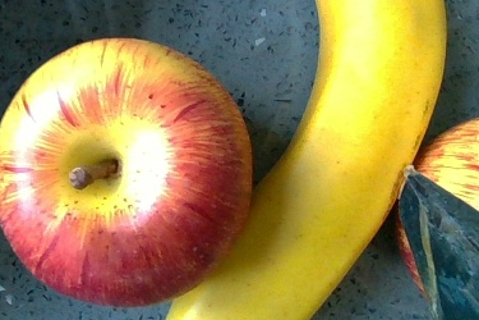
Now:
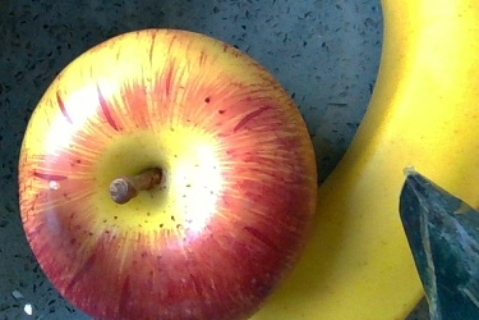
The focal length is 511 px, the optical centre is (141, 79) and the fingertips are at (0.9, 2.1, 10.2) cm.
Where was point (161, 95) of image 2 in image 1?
[111, 94]
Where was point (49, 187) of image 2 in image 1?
[17, 179]
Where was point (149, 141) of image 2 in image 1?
[102, 135]
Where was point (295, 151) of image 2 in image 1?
[228, 137]
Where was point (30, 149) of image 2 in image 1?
[1, 147]
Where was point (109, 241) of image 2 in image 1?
[70, 222]
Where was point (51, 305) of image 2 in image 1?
[30, 295]
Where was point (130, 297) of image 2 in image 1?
[90, 269]
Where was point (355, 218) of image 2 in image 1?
[292, 197]
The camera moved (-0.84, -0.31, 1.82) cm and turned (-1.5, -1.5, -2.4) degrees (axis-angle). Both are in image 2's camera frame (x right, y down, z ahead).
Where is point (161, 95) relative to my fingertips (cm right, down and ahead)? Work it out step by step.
Match in image 1: (111, 94)
Lens distortion: small
Without the rotation = (111, 94) rotated by (1.5, 1.5, 2.4) degrees = (124, 80)
Shift in x = 124 - 161 = -37 px
Pixels from centre = 124 - 141 = -17 px
Depth = (focal length * move right - pixels from centre * move ahead) / shift = (511 * (-0.84) - (-17) * 1.82) / (-37) = (-429.24 - (-30.94)) / (-37) = -398.3 / (-37) = 10.8 cm
Right of the camera = (x - centre x) * depth / focal length = (161 - 141) * 10.8 / 511 = 0.4 cm
Down from the camera = (y - centre y) * depth / focal length = (95 - 79) * 10.8 / 511 = 0.3 cm
Offset = (right, down, depth) - fingertips = (0.4, 0.3, 10.8) - (0.9, 2.1, 10.2) = (-0.5, -1.8, 0.6) cm
Between the fingers? maybe
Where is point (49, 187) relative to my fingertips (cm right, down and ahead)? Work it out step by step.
Match in image 1: (17, 179)
Lens distortion: small
Without the rotation = (17, 179) rotated by (1.5, 1.5, 2.4) degrees = (28, 160)
Shift in y = 160 - 187 = -27 px
Pixels from centre = 160 - 79 = 81 px
Depth = (focal length * move down - pixels from centre * move ahead) / shift = (511 * (-0.31) - 81 * 1.82) / (-27) = (-158.41 - 147.42) / (-27) = -305.83 / (-27) = 11.3 cm
Right of the camera = (x - centre x) * depth / focal length = (49 - 141) * 11.3 / 511 = -2.0 cm
Down from the camera = (y - centre y) * depth / focal length = (187 - 79) * 11.3 / 511 = 2.4 cm
Offset = (right, down, depth) - fingertips = (-2.0, 2.4, 11.3) - (0.9, 2.1, 10.2) = (-2.9, 0.3, 1.1) cm
Between the fingers? maybe
